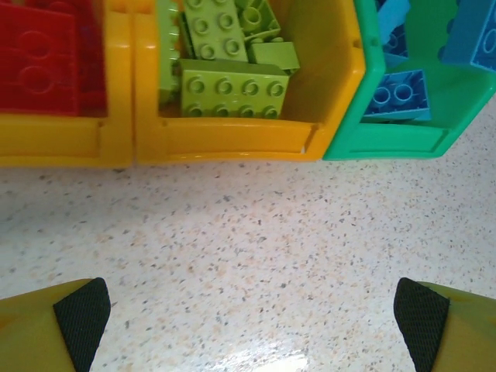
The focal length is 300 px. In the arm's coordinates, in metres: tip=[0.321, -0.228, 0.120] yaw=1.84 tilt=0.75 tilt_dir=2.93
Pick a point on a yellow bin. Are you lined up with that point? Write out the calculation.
Yellow bin: at (322, 29)
Where the gripper would land if lowered straight down: (184, 267)
Gap right in the picture ≈ 0.065 m
Gap up in the picture ≈ 0.144 m
Picture right, in the arm's axes = (cos(yaw), sin(yaw)) = (cos(1.84), sin(1.84)) = (-0.266, 0.964)
Picture up, in the arm's axes = (-sin(yaw), cos(yaw)) = (-0.964, -0.266)
Move = gap right × picture right + gap up × picture up = 0.065 × (-0.266, 0.964) + 0.144 × (-0.964, -0.266) = (-0.156, 0.024) m
New position = tip + move = (0.321, -0.228) + (-0.156, 0.024) = (0.165, -0.204) m
Distance to move = √((-0.156)² + 0.024²) = 0.158 m
Lined up (within 0.02 m)? 0.158 ≥ 0.02, so no
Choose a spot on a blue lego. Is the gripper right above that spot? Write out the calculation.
Blue lego: at (400, 98)
Where the gripper would land if lowered straight down: (184, 267)
Gap right in the picture ≈ 0.147 m
Gap up in the picture ≈ 0.122 m
Picture right, in the arm's axes = (cos(yaw), sin(yaw)) = (cos(1.84), sin(1.84)) = (-0.266, 0.964)
Picture up, in the arm's axes = (-sin(yaw), cos(yaw)) = (-0.964, -0.266)
Move = gap right × picture right + gap up × picture up = 0.147 × (-0.266, 0.964) + 0.122 × (-0.964, -0.266) = (-0.157, 0.109) m
New position = tip + move = (0.321, -0.228) + (-0.157, 0.109) = (0.164, -0.119) m
Distance to move = √((-0.157)² + 0.109²) = 0.191 m
Lined up (within 0.02 m)? 0.191 ≥ 0.02, so no
